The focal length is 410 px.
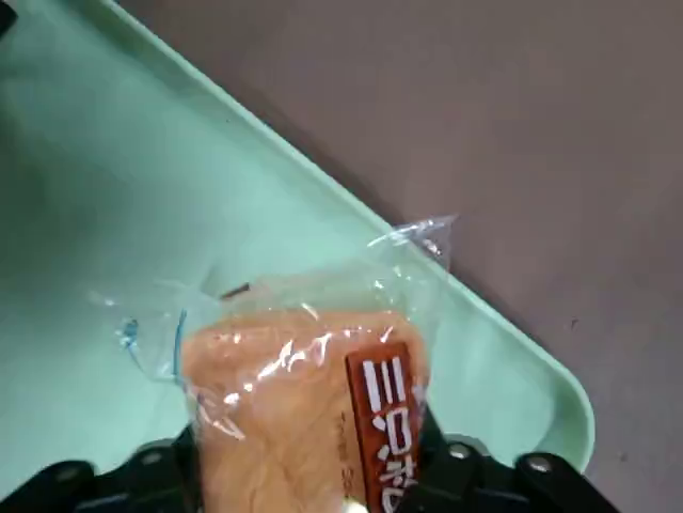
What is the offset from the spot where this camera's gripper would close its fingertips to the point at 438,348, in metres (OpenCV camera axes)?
(0.046, -0.019, 0.008)

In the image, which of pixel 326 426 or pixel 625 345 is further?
pixel 625 345

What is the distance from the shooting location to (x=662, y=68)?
0.513 feet

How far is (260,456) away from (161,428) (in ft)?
0.246

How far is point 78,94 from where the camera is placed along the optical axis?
15.6 cm

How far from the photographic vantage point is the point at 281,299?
0.161m

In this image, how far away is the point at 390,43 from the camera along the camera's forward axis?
0.156 m

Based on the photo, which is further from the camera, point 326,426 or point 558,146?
point 558,146

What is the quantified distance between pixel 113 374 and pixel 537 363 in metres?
0.171

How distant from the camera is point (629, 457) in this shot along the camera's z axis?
0.173 m

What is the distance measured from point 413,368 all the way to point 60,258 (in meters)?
0.143

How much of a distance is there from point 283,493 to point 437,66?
0.155 meters

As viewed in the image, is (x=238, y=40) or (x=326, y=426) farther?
(x=238, y=40)

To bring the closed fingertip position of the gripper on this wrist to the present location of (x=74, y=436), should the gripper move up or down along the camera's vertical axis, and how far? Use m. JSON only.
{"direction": "down", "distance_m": 0.019}

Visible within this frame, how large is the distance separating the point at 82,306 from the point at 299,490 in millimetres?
114

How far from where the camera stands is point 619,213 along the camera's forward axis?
16.2 centimetres

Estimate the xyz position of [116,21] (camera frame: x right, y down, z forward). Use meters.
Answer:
(-0.082, -0.086, 0.148)

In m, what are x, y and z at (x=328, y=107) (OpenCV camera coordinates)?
(-0.006, -0.058, 0.159)

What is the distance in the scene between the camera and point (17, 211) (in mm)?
161

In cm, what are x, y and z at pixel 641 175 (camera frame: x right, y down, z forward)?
(11.7, -3.2, 16.0)

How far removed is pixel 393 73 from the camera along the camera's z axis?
0.158 meters

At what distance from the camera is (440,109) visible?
0.159 meters

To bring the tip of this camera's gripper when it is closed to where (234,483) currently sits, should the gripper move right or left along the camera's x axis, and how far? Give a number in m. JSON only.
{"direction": "left", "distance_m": 0.022}

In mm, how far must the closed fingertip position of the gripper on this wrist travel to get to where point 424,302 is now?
55

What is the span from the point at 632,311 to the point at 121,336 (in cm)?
20.7
